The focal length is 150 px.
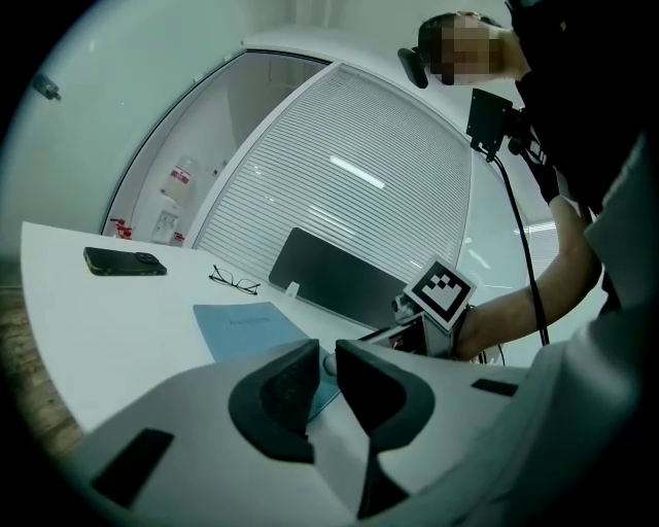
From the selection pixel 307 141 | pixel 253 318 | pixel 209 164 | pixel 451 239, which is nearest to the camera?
pixel 253 318

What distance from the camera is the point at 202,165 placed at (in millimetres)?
1337

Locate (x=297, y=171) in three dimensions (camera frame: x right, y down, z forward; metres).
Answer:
(-0.136, -0.409, 0.632)

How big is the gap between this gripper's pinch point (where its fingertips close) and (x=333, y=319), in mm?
432

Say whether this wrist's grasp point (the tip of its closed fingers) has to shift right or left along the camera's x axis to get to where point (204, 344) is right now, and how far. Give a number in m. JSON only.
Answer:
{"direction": "left", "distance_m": 0.149}

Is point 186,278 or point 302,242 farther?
point 302,242

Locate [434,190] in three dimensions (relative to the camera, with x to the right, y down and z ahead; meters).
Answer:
(0.603, -0.405, 0.731)

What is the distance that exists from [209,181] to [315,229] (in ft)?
6.471

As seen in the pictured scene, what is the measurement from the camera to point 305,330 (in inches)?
12.81

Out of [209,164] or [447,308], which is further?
[209,164]

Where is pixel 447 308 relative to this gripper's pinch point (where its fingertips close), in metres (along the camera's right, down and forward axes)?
(0.110, -0.008, 0.017)

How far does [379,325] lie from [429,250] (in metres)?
0.464

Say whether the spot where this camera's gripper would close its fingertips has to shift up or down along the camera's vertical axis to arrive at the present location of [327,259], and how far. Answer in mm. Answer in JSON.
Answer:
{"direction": "up", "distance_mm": 62}

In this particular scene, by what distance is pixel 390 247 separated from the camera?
682mm

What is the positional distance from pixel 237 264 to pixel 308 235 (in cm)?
31.8

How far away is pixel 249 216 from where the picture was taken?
1.970 feet

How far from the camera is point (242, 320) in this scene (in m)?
0.213

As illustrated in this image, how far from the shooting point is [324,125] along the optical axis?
0.656 metres

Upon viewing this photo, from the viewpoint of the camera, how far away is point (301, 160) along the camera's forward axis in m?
0.636

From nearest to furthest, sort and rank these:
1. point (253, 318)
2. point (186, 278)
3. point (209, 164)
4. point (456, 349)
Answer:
point (456, 349)
point (253, 318)
point (186, 278)
point (209, 164)

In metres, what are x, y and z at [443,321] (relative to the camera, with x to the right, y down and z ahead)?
(0.111, 0.057, 0.123)

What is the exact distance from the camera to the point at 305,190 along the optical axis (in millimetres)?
635

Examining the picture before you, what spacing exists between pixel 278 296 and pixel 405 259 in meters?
0.581

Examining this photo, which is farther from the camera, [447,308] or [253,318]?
[253,318]

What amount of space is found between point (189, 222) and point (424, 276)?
7.650 ft

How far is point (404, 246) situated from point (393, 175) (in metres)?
0.370

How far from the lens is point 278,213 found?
24.33 inches
